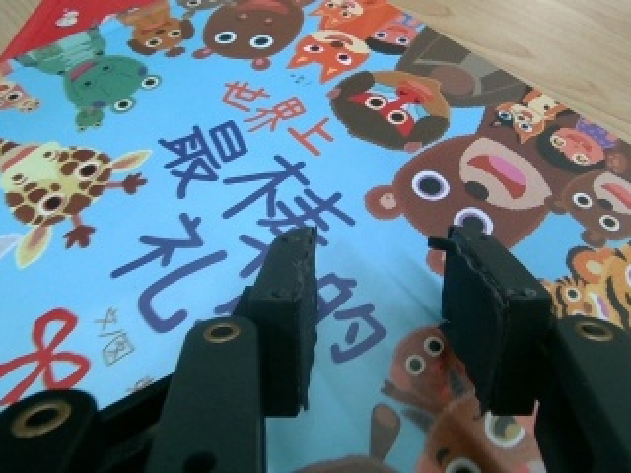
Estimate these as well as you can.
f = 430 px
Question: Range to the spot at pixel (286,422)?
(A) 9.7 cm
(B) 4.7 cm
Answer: A

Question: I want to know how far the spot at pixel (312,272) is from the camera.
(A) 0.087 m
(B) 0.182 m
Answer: A

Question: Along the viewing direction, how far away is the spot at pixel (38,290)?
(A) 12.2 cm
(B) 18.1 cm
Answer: A

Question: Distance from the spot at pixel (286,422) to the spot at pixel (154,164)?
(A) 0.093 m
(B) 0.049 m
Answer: A

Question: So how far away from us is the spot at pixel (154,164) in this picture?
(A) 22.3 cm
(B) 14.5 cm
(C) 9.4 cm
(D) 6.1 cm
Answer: B

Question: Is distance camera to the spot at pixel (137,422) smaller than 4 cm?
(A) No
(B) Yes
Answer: A

